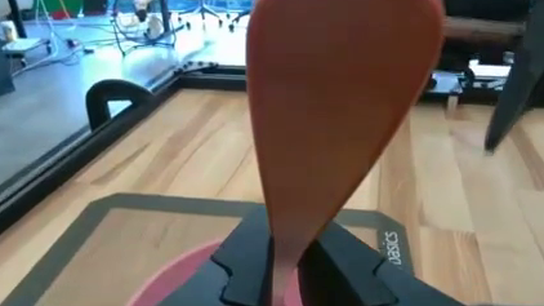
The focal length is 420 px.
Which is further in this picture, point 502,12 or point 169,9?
point 169,9

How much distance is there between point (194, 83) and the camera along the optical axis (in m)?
0.698

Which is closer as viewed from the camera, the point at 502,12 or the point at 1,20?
the point at 502,12

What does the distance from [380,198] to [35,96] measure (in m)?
3.484

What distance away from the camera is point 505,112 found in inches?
7.61

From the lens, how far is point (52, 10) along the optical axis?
4617mm

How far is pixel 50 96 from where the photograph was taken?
320.8 centimetres

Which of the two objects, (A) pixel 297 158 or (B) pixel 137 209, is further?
(B) pixel 137 209

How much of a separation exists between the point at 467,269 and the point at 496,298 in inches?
1.18

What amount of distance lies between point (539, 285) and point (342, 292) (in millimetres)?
307

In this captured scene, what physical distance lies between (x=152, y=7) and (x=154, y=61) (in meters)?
0.697

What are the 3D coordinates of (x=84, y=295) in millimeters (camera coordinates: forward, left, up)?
(303, 141, -106)

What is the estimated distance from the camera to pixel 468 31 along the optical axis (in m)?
0.227

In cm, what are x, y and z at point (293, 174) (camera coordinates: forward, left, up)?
(6.5, -0.3, -0.3)

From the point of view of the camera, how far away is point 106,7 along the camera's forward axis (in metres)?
4.615

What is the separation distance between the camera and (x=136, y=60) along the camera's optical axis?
393.4 cm

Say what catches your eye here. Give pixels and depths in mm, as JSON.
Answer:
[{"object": "flat orange handle", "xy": [349, 61], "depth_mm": 49}]

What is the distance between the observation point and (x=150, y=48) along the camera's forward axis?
425.3 cm
